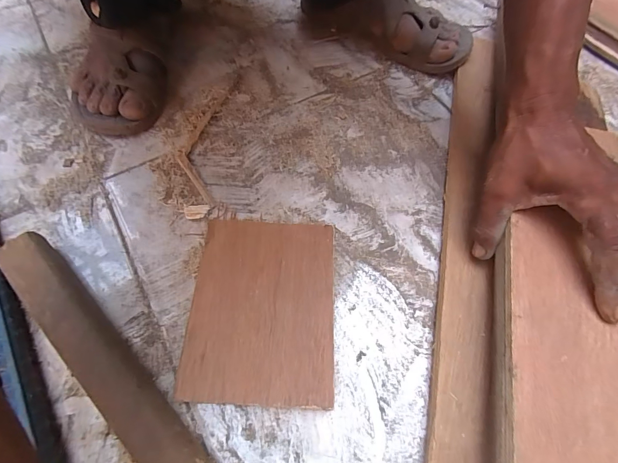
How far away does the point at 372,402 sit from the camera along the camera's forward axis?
0.877ft

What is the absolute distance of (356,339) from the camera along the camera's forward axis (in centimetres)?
29.1

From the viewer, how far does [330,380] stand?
0.27m

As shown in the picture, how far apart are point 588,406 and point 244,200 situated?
0.31 meters

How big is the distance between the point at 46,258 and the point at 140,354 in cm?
11.5

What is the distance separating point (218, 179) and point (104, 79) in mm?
183

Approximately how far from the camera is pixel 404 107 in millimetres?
432

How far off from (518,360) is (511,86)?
0.21 meters

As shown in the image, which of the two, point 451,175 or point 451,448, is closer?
point 451,448

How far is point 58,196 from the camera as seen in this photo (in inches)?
14.01

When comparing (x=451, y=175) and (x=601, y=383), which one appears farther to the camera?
(x=451, y=175)

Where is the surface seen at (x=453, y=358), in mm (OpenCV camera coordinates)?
(112, 99, 270)

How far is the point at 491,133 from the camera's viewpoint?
0.39 metres

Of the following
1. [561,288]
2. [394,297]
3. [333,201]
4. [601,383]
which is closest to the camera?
[601,383]

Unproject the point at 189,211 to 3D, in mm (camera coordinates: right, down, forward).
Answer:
(-120, -20, 348)

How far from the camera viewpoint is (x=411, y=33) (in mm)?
450

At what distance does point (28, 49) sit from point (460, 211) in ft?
1.93

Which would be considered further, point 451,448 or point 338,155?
point 338,155

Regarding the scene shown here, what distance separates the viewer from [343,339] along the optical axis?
0.29 metres

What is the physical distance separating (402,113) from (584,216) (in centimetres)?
23.9

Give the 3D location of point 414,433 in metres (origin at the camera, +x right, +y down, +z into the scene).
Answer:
(0.078, 0.150, 0.258)

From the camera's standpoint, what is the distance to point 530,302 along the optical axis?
24.4 cm

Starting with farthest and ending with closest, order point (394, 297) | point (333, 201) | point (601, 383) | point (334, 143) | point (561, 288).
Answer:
point (334, 143) > point (333, 201) > point (394, 297) > point (561, 288) > point (601, 383)
